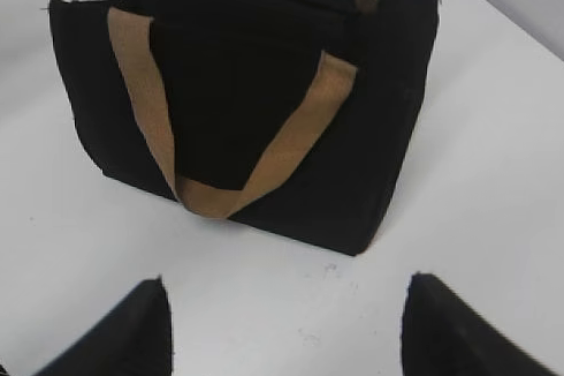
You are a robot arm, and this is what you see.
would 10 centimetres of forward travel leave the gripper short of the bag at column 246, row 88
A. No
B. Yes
B
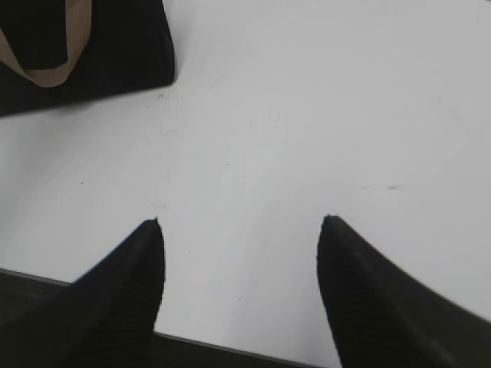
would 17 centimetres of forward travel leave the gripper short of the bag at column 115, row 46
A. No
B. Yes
B
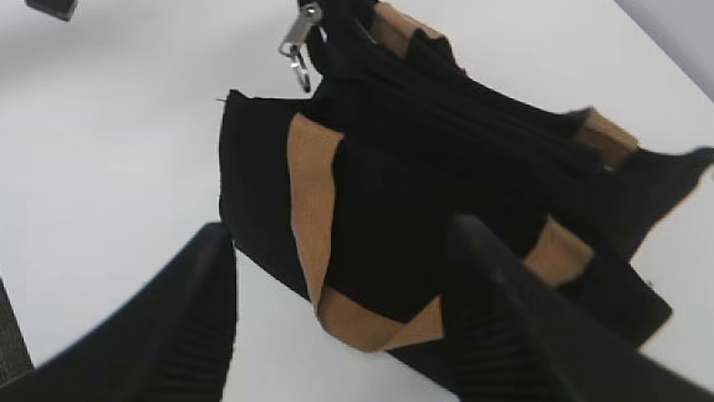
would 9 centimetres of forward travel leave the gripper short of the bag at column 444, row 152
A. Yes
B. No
A
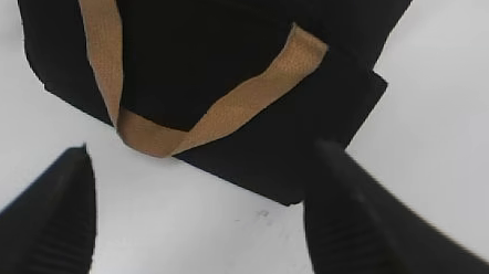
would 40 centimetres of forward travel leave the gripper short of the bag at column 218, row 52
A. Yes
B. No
B
